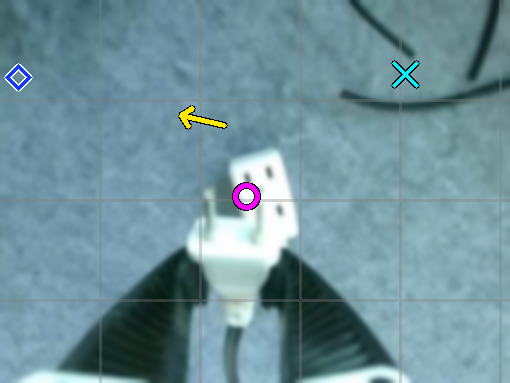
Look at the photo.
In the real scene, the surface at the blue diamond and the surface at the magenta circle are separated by 13.6 centimeters, point to point.
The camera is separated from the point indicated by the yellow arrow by 22.1 centimeters.
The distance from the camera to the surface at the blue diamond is 21.2 centimeters.
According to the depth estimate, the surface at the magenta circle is 21.2 centimeters from the camera.
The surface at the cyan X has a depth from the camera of 22.5 centimeters.
